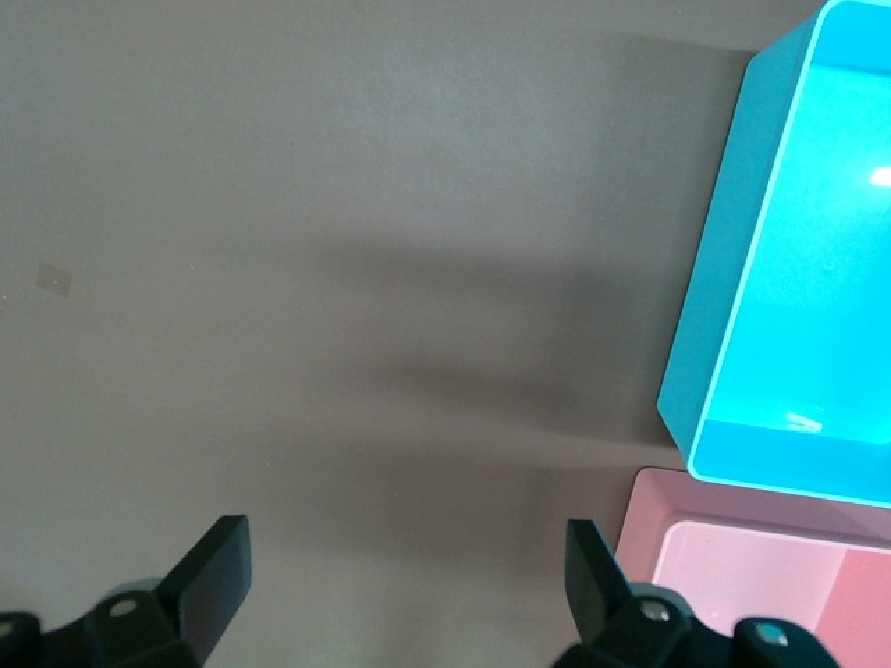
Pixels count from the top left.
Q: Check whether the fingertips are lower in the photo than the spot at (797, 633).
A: no
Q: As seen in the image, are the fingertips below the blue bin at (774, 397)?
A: yes
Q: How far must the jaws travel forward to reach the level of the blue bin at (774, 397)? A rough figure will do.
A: approximately 12in
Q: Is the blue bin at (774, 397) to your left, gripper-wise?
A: no
